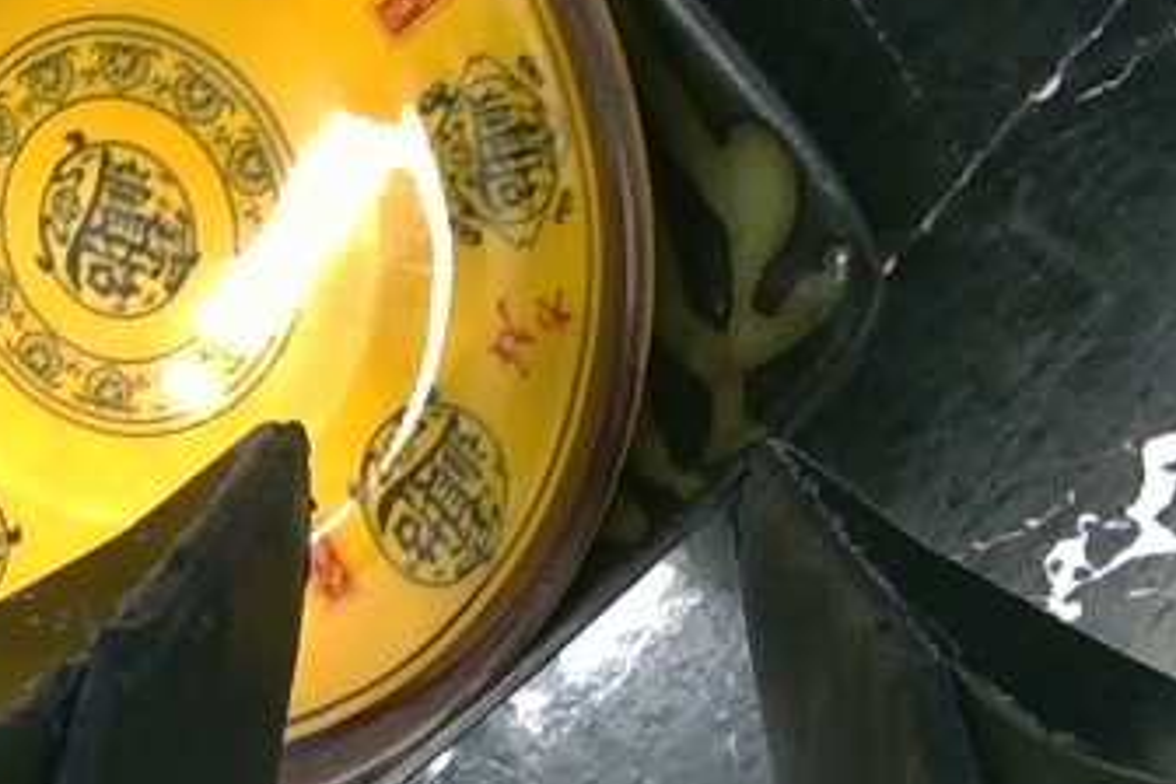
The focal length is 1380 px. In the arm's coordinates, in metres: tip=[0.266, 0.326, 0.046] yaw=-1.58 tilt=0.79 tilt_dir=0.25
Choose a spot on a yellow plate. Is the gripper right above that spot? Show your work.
Yellow plate: at (96, 176)
Spot straight below the gripper: (544, 444)
Error right in the picture ≈ -0.059 m
Error up in the picture ≈ 0.032 m
Picture right, in the arm's axes = (cos(yaw), sin(yaw)) = (cos(-1.58), sin(-1.58)) = (-0.009, -1.000)
Picture up, in the arm's axes = (-sin(yaw), cos(yaw)) = (1.000, -0.009)
Move = error right * picture right + error up * picture up = -0.059 * (-0.009, -1.000) + 0.032 * (1.000, -0.009) = (0.033, 0.059) m
Target = tip + move = (0.266, 0.326) + (0.033, 0.059) = (0.299, 0.385) m
Length of the move = sqrt(0.033^2 + 0.059^2) = 0.068 m
Lined up (within 0.02 m)? 0.068 >= 0.02, so no
